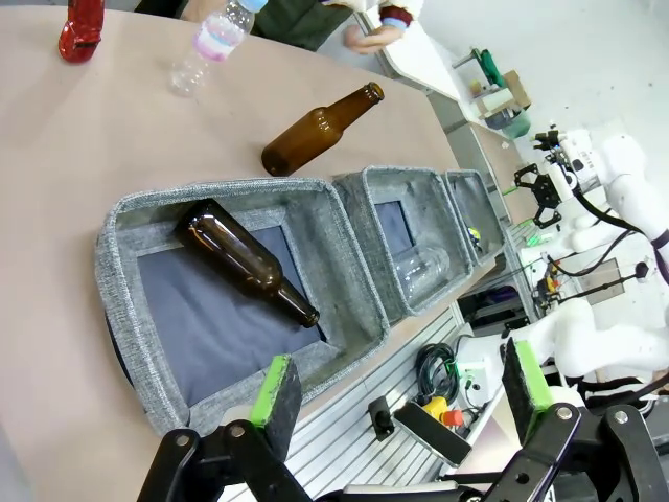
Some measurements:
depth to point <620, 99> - 91.7 inches
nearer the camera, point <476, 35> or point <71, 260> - point <71, 260>
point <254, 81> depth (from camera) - 21.8 inches
